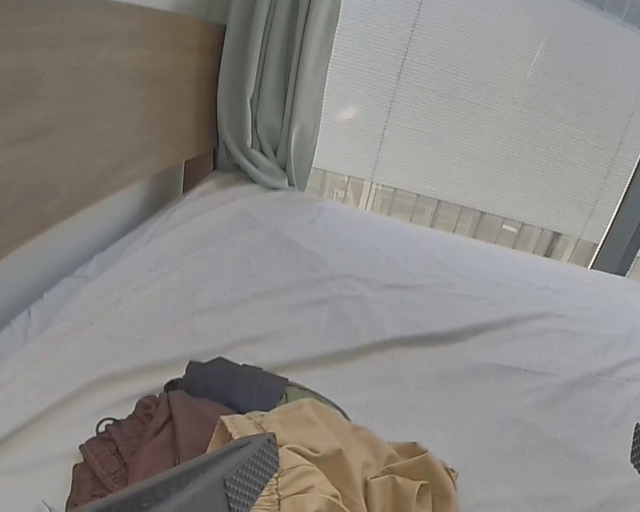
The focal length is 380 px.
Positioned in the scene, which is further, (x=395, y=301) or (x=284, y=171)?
(x=284, y=171)

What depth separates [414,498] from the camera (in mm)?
367

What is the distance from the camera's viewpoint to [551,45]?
103.3cm

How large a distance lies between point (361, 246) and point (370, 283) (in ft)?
0.633

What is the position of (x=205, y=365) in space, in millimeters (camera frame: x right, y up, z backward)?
(-161, -147, -525)

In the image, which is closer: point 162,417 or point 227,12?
point 162,417

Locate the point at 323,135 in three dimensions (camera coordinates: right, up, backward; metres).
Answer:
(0.001, 0.425, -1.331)

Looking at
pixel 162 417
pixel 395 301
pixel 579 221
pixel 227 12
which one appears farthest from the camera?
pixel 579 221

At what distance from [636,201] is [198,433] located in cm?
159.5

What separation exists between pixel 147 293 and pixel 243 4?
0.837m

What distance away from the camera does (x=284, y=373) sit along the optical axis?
1.952 ft

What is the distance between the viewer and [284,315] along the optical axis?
28.56 inches

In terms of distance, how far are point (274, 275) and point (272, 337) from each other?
0.202 m

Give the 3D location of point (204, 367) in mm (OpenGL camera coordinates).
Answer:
(-161, -149, -520)

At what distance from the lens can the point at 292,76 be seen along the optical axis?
1.119 meters

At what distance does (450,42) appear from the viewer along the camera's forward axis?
1.114m

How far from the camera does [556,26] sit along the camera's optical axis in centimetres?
99.9

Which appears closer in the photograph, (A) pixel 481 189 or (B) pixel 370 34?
(B) pixel 370 34

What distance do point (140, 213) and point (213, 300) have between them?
0.471 metres

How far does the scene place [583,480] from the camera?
43.1cm

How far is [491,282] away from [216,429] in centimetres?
82.4

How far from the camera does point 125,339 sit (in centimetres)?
59.8

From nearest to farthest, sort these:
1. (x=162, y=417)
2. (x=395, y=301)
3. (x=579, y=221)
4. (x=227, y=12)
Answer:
1. (x=162, y=417)
2. (x=395, y=301)
3. (x=227, y=12)
4. (x=579, y=221)
